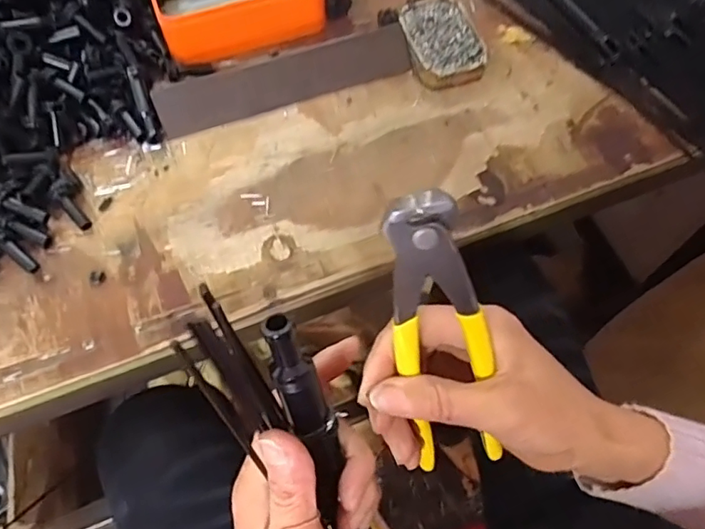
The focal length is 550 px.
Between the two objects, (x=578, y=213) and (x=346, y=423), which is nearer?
(x=346, y=423)

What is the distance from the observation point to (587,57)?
1.608 ft

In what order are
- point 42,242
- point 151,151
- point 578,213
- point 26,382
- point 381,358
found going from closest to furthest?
point 381,358, point 26,382, point 42,242, point 151,151, point 578,213

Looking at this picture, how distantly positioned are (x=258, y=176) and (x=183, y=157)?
0.209 ft

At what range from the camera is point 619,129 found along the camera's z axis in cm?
45.7

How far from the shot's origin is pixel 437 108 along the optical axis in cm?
47.5

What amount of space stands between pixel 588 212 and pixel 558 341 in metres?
0.645

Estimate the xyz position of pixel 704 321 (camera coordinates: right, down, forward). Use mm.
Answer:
(398, 65, 616)

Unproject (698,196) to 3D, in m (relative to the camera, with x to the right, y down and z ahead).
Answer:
(0.501, -0.098, 0.795)

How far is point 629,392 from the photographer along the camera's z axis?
698 mm

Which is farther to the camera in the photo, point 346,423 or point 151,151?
point 151,151

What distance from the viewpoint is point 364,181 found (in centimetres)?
44.7

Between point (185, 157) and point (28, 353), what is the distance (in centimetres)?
18.6

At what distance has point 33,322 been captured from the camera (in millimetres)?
389

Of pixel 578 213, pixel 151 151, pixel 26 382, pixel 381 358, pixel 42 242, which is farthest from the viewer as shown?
pixel 578 213

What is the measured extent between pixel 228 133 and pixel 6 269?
195 millimetres

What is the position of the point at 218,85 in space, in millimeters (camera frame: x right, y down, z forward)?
(-117, -156, 490)

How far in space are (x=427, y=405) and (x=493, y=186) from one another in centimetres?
23.7

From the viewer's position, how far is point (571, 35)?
0.500 m

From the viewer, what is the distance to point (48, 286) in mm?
402

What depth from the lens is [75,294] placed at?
0.399 metres

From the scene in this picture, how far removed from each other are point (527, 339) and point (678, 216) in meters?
0.712

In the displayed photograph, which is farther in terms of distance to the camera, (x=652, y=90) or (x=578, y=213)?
(x=578, y=213)
